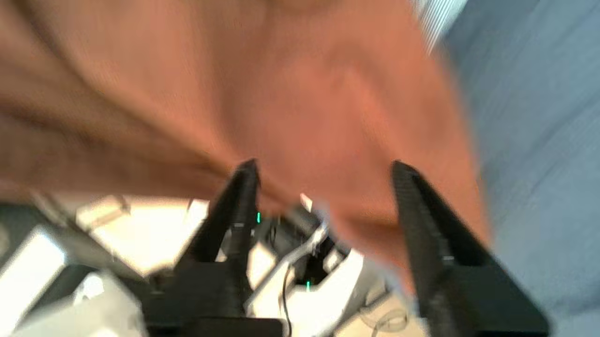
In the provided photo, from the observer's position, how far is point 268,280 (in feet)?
2.573

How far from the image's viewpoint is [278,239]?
31.21 inches

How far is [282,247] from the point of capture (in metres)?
0.792

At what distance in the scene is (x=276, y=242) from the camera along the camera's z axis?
31.26 inches

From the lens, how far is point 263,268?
2.654ft

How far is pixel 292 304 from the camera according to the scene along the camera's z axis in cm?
79.1

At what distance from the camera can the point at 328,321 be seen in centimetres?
73.7

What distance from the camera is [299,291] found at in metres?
0.779

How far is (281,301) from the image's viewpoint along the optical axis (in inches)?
31.42
